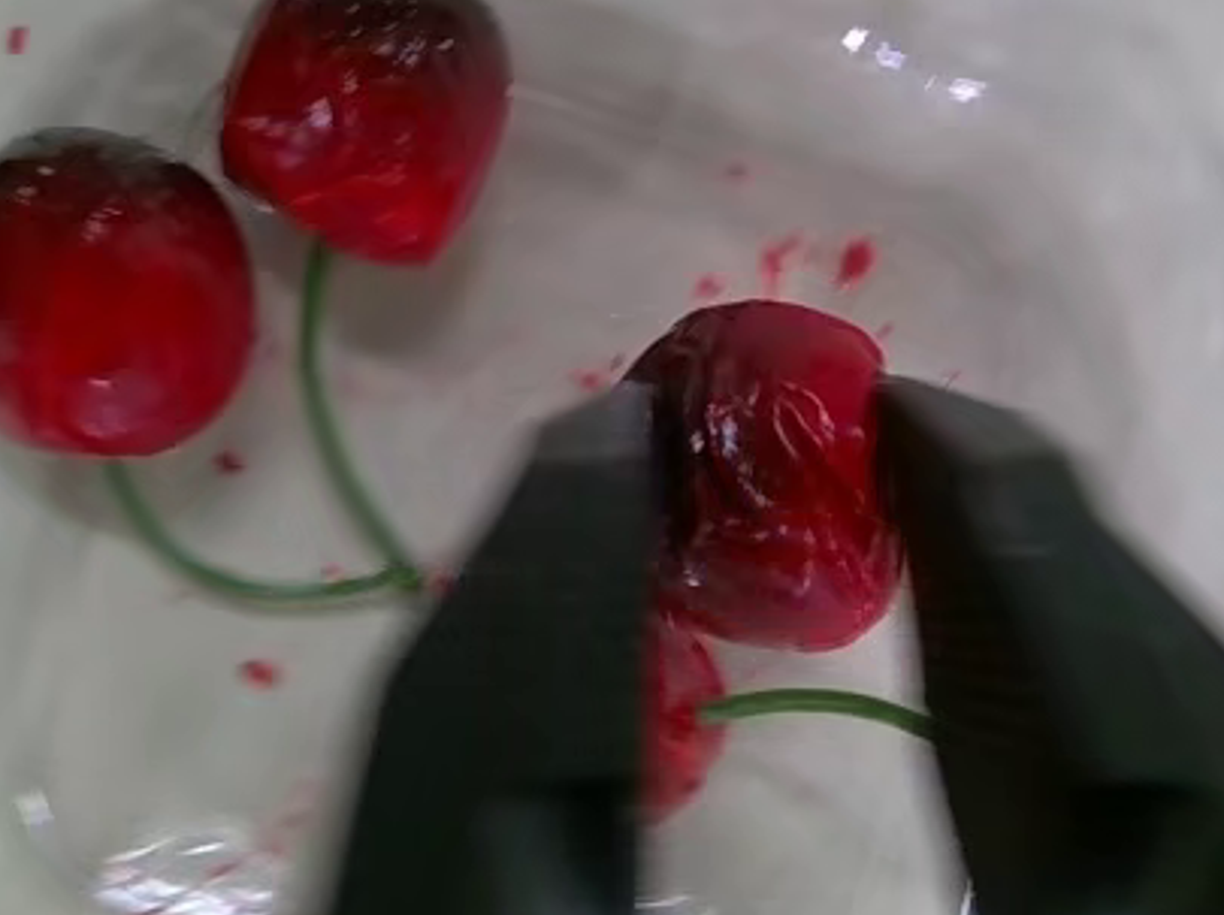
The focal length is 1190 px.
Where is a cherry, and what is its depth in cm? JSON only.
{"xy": [86, 288], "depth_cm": 10.6}
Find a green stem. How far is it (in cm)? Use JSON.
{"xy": [231, 590], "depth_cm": 13.1}
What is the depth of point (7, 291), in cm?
10.4
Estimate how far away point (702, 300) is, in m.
0.140
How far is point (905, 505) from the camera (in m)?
0.093
